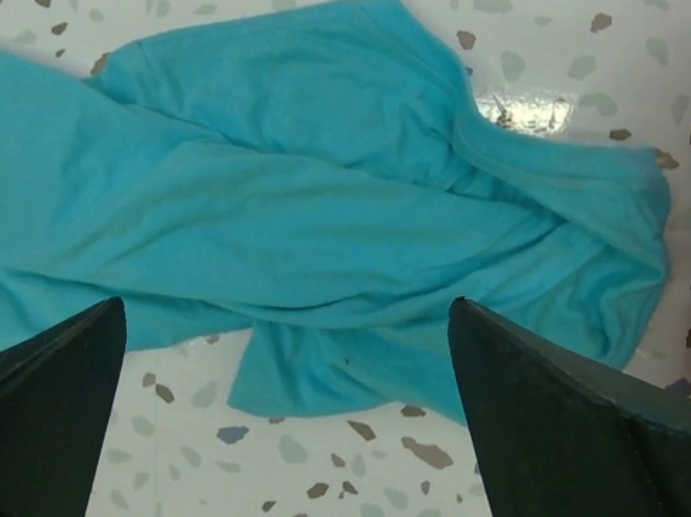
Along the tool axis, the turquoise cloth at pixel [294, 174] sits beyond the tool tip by fourteen centimetres.
